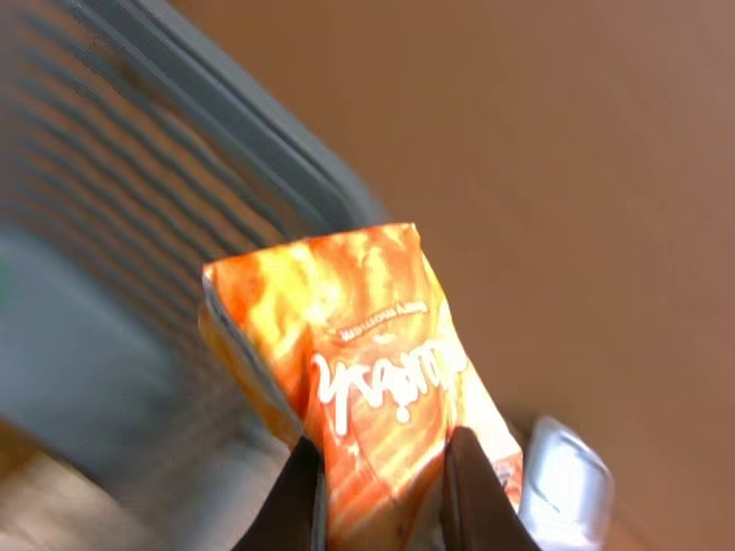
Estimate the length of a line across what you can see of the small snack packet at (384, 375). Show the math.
Real size ≈ 3.9 cm
Opposite edges: (272, 429), (458, 341)
Size in the image = sqrt((458 - 272)^2 + (429 - 341)^2) = 206 px
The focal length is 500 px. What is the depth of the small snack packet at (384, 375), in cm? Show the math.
Depth = focal length * real size / size in the image = 500 * 3.9 / 206 = 9.5 cm
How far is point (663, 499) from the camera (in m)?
0.67
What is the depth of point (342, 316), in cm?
9.3
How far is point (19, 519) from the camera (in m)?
0.32
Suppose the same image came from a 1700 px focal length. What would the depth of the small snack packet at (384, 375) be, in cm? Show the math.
Depth = focal length * real size / size in the image = 1700 * 3.9 / 206 = 32.2 cm
